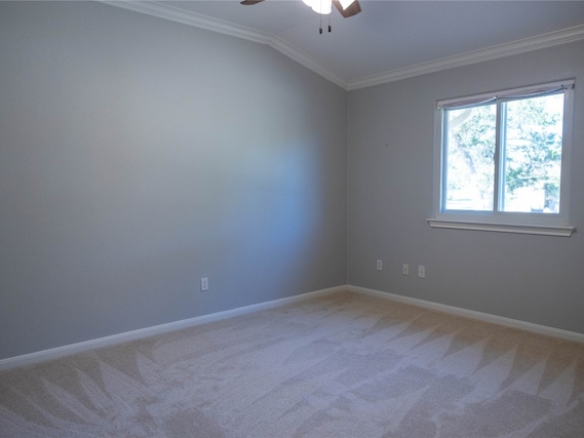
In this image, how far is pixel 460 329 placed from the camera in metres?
3.67

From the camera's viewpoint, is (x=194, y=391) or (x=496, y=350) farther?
(x=496, y=350)

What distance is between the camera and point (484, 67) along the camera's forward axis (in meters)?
3.85

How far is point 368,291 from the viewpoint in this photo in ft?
16.1

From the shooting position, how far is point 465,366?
2910 millimetres

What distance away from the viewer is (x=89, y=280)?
3.09 m

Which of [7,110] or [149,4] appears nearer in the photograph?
[7,110]

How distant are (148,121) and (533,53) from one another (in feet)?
11.2

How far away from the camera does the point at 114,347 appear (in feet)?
10.4

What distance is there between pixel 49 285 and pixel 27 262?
235 millimetres

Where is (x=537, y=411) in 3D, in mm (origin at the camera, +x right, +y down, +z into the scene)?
(1406, 1107, 2325)

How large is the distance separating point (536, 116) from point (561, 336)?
1939 mm

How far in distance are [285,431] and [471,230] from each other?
283 cm

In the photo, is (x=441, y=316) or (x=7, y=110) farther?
(x=441, y=316)

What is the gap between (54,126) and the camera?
2.88 metres

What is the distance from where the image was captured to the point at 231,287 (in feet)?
13.0

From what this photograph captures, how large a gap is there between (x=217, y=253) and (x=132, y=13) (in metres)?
2.19

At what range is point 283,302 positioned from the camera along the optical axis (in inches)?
173

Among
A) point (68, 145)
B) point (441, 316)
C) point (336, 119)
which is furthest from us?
point (336, 119)

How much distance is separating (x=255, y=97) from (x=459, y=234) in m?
2.51

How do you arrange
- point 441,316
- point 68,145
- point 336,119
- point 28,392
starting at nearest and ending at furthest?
1. point 28,392
2. point 68,145
3. point 441,316
4. point 336,119

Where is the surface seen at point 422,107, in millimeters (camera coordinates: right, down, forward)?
(1398, -1202, 4313)

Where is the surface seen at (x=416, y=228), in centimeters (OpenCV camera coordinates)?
(137, 10, 444)
